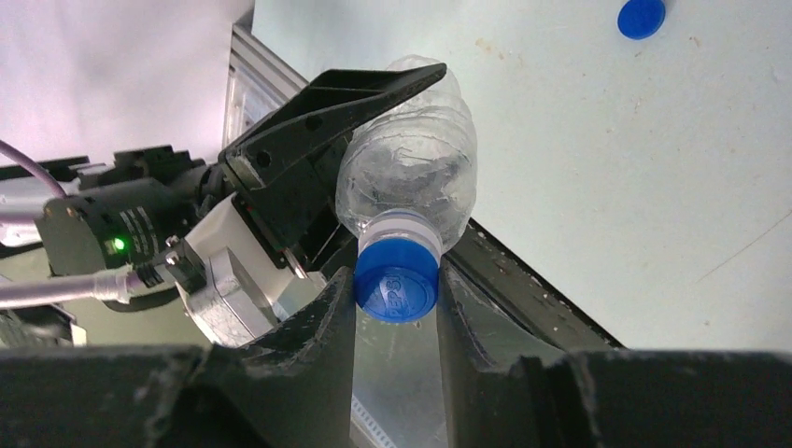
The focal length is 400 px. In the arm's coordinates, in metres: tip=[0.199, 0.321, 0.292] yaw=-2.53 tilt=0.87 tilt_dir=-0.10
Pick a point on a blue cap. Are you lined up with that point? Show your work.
Blue cap: pixel (397, 268)
Where the gripper would land, going straight down: (620, 156)
Offset right in the image ≈ 0.011 m, ignoring height (the point only appears left of the landing spot because of the viewpoint)
Offset up in the image ≈ 0.011 m, ignoring height (the point only appears below the landing spot because of the viewpoint)
Image right, in the arm's axes = (cos(yaw), sin(yaw)) = (cos(-2.53), sin(-2.53)) = (-0.819, -0.574)
Image up, in the arm's axes = (-sin(yaw), cos(yaw)) = (0.574, -0.819)
Move = offset right × image right + offset up × image up = 0.011 × (-0.819, -0.574) + 0.011 × (0.574, -0.819) = (-0.003, -0.015) m
Goal = tip + move = (0.199, 0.321) + (-0.003, -0.015) = (0.196, 0.306) m
Distance to move = √((-0.003)² + (-0.015)²) = 0.015 m
Lined up (within 0.02 m)? 0.015 < 0.02, so yes
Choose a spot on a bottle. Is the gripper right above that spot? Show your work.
Bottle: pixel (405, 193)
Where the gripper would land, going straight down: (620, 156)
Offset right in the image ≈ -0.020 m
Offset up in the image ≈ 0.020 m, ignoring height (the point only appears below the landing spot because of the viewpoint)
Image right, in the arm's axes = (cos(yaw), sin(yaw)) = (cos(-2.53), sin(-2.53)) = (-0.819, -0.574)
Image up, in the arm's axes = (-sin(yaw), cos(yaw)) = (0.574, -0.819)
Move = offset right × image right + offset up × image up = -0.020 × (-0.819, -0.574) + 0.020 × (0.574, -0.819) = (0.028, -0.005) m
Goal = tip + move = (0.199, 0.321) + (0.028, -0.005) = (0.227, 0.316) m
Distance to move = √(0.028² + (-0.005)²) = 0.028 m
Lined up (within 0.02 m)? 0.028 ≥ 0.02, so no
